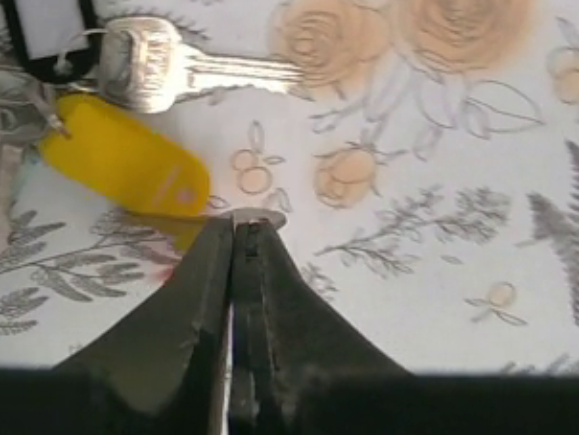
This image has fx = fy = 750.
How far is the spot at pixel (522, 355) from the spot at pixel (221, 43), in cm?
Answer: Somewhere around 13.8 cm.
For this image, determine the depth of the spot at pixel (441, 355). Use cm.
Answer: The depth is 23.8 cm.
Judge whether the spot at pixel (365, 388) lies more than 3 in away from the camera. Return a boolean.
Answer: false
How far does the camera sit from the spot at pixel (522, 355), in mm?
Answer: Somewhere near 245 mm.
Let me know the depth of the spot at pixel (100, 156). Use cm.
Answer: Roughly 18.8 cm.
